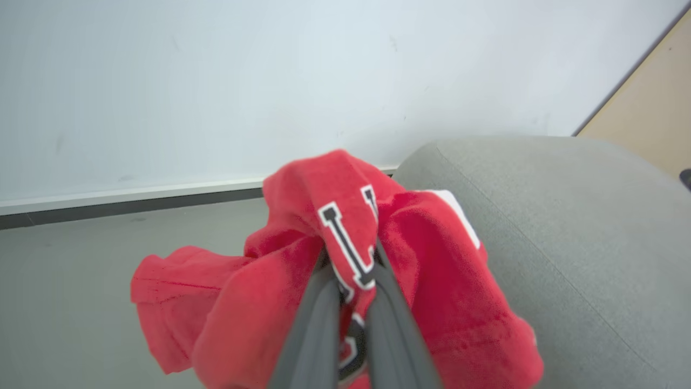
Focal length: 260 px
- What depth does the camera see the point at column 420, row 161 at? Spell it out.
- Fifty-five centimetres.
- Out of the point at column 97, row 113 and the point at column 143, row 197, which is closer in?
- The point at column 97, row 113.
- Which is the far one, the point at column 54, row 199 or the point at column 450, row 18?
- The point at column 450, row 18.
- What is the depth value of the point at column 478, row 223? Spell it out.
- Forty-four centimetres.
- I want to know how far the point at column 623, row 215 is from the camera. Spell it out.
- Forty-five centimetres.
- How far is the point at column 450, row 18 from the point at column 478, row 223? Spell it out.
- Forty-nine centimetres.
